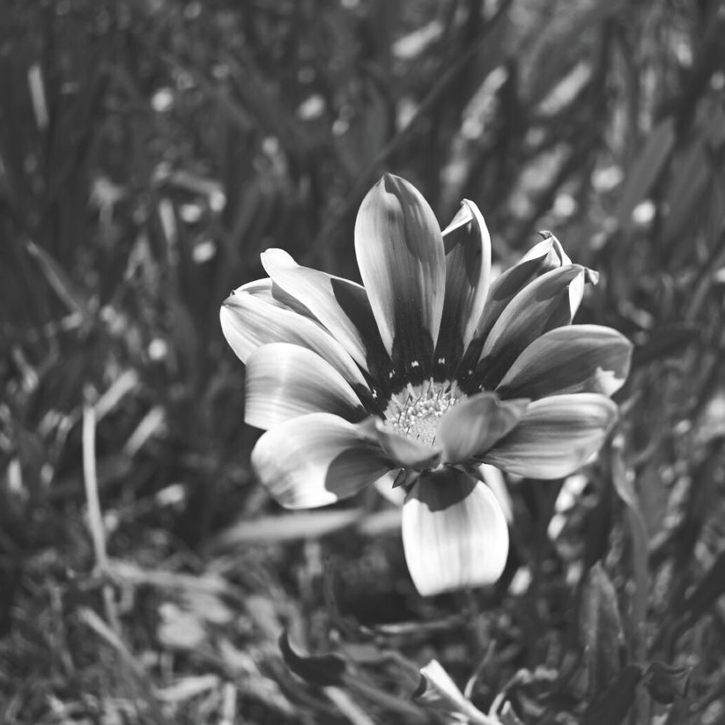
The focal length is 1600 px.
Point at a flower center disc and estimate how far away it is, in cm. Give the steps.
Pixel: (420, 410)
Edge pixels: (394, 428), (453, 388)
Apparent span = sqrt((453 - 394)^2 + (428 - 388)^2) = 71 px
True span ≈ 1.3 cm
Distance = focal length * true span / apparent span = 1600 * 1.3 / 71 = 29.3 cm
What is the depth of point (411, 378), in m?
0.30
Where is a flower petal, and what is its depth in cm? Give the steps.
Pixel: (403, 271)
Edge pixels: (389, 174), (417, 380)
Apparent span = sqrt((417 - 389)^2 + (380 - 174)^2) = 208 px
True span ≈ 3.7 cm
Distance = focal length * true span / apparent span = 1600 * 3.7 / 208 = 28.5 cm
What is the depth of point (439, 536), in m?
0.26
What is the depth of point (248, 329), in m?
0.27
